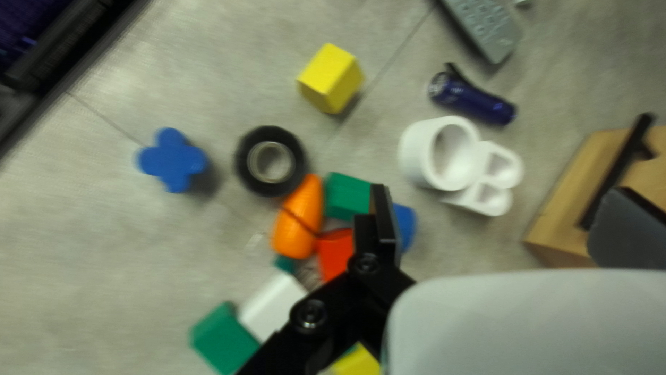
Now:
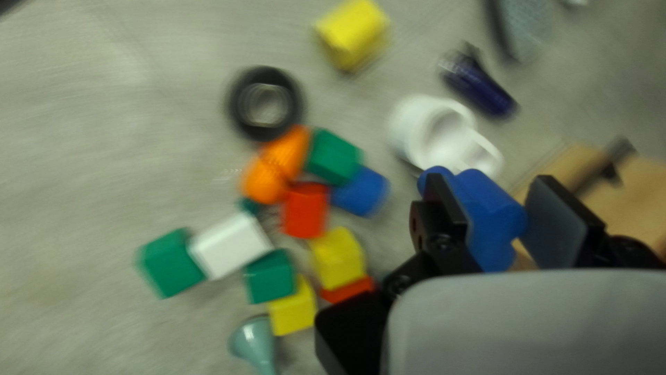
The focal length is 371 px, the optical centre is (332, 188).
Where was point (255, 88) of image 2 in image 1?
[256, 148]
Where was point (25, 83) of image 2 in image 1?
[56, 197]
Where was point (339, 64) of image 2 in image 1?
[329, 111]
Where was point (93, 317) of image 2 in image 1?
out of view
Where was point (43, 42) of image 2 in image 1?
[68, 156]
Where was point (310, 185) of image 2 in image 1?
[335, 231]
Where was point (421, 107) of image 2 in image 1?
[424, 132]
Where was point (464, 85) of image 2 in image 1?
[456, 99]
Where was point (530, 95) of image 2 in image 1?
[526, 94]
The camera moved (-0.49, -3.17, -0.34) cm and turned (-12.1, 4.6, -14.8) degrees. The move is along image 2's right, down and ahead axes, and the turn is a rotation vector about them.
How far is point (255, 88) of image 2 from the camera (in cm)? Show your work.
In image 1: (256, 148)
Lens distortion: small
Corrected for the turn = (256, 148) rotated by (12.1, -4.6, 14.8) degrees = (244, 41)
Shift in y = 41 − 88 = -47 px
Pixels from centre = 41 − 188 = -147 px
Depth = (focal length × move down − pixels from centre × move ahead) / shift = (371 × (-3.17) − (-147) × (-0.34)) / (-47) = (-1176.07 − 49.98) / (-47) = -1226.05 / (-47) = 26.1 cm
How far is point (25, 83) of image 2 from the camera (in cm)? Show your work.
In image 1: (56, 197)
Lens distortion: small
Corrected for the turn = (56, 197) rotated by (12.1, -4.6, 14.8) degrees = (13, 33)
Shift in y = 33 − 83 = -50 px
Pixels from centre = 33 − 188 = -155 px
Depth = (focal length × move down − pixels from centre × move ahead) / shift = (371 × (-3.17) − (-155) × (-0.34)) / (-50) = (-1176.07 − 52.7) / (-50) = -1228.77 / (-50) = 24.6 cm
